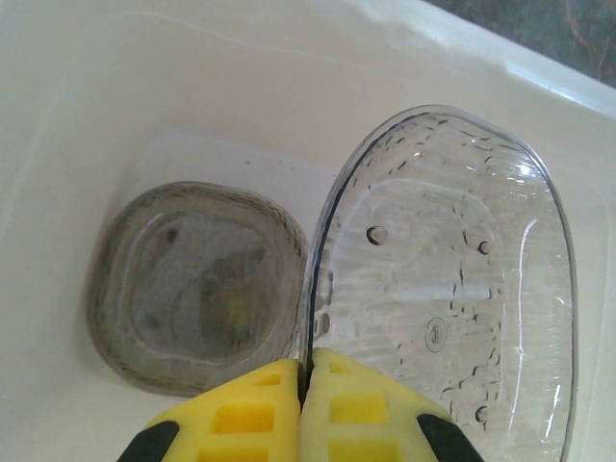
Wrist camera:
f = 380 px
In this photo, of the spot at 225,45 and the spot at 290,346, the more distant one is the spot at 290,346.
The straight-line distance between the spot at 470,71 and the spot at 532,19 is 32.2 cm.
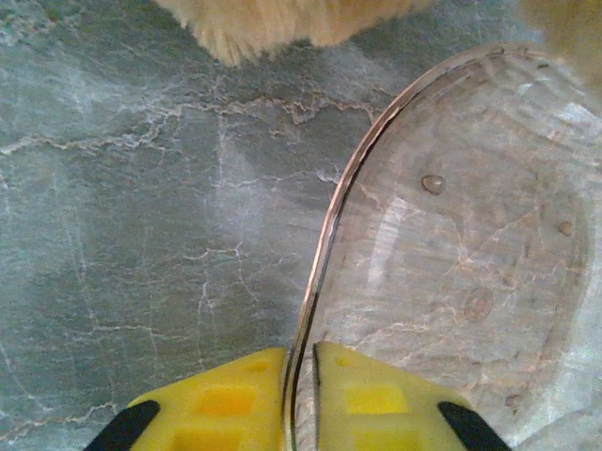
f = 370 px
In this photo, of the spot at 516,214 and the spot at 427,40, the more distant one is the spot at 516,214.
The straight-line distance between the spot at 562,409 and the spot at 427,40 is 15.3 cm.
